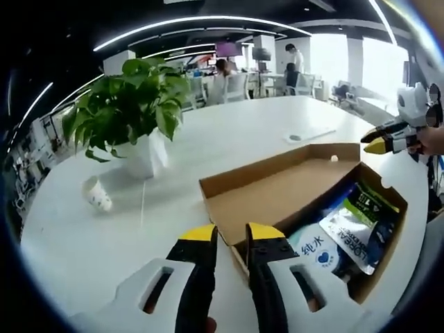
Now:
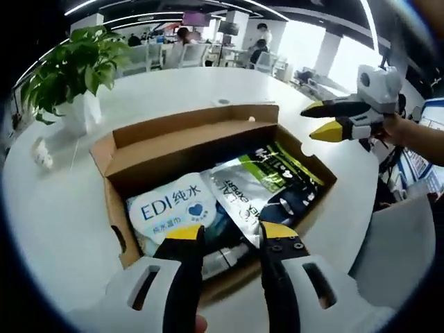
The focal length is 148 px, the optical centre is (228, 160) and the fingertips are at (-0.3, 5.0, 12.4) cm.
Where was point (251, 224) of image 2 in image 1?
[362, 258]
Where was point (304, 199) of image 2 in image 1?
[389, 227]
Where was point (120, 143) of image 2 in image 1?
[209, 193]
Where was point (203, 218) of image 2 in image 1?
[330, 263]
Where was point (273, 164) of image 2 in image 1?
[365, 201]
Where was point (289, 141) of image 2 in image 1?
[372, 177]
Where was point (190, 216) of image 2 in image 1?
[320, 264]
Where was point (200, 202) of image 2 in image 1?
[325, 250]
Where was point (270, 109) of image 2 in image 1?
[352, 148]
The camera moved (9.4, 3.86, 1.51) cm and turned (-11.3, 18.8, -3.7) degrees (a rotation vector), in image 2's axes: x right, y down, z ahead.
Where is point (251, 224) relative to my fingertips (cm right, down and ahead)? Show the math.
Same point in image 1: (362, 258)
Lens distortion: too large to triangulate
Depth by eye ≈ 14.4 cm
Right of the camera ≈ 2.5 cm
Down from the camera ≈ 6.7 cm
From the fingertips = (right, down, depth) − fingertips = (2.5, 6.7, 14.4) − (-0.3, 5.0, 12.4) = (2.8, 1.7, 2.0) cm
Between the fingers? no
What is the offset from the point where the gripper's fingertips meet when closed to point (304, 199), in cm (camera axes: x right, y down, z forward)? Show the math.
Same point in image 1: (389, 227)
Lens distortion: too large to triangulate
Depth by eye ≈ 17.8 cm
Right of the camera ≈ 10.5 cm
Down from the camera ≈ 5.3 cm
From the fingertips = (right, down, depth) − fingertips = (10.5, 5.3, 17.8) − (-0.3, 5.0, 12.4) = (10.8, 0.3, 5.4) cm
Between the fingers? no
